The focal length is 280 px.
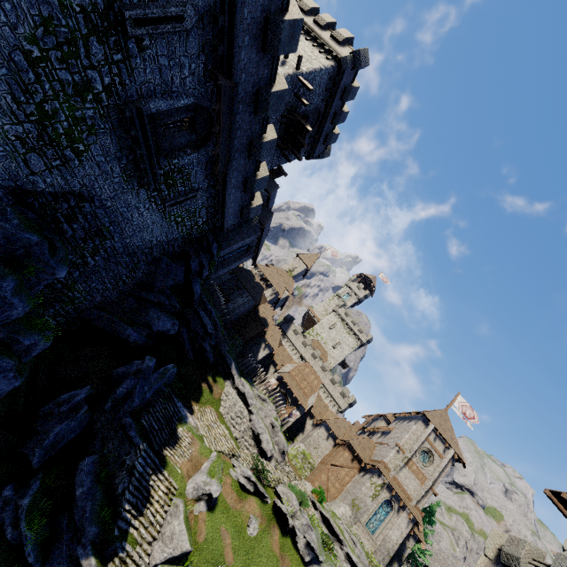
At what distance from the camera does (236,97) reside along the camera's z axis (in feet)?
46.8

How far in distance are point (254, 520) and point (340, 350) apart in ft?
156

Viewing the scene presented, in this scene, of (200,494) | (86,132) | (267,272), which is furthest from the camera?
(267,272)

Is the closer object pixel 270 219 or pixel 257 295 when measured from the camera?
pixel 270 219

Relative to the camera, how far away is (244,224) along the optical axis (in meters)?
24.5

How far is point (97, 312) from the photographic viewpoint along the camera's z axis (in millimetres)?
20016

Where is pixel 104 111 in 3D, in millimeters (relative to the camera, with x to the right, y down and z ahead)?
(-7243, -6957, 11445)

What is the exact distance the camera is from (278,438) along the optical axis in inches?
1155

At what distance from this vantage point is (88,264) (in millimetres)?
16703

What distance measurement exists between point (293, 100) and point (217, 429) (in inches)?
1183

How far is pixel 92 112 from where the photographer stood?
36.9 ft

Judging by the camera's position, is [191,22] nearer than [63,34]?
No

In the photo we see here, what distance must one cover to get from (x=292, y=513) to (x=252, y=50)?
95.4 feet

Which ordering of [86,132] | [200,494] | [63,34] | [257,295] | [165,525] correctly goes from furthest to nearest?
1. [257,295]
2. [200,494]
3. [165,525]
4. [86,132]
5. [63,34]

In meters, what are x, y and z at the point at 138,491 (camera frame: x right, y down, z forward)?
(-7.53, 10.80, 14.74)

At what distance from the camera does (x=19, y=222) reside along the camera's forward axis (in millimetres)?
10812

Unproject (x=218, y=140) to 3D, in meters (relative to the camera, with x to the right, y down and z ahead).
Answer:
(-3.46, -7.59, 15.05)

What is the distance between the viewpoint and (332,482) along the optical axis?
107ft

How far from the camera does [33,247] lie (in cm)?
1153

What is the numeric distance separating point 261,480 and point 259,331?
60.0 ft

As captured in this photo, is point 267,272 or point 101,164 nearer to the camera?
point 101,164

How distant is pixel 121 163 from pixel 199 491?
19359 mm

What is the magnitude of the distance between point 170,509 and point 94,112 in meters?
20.3
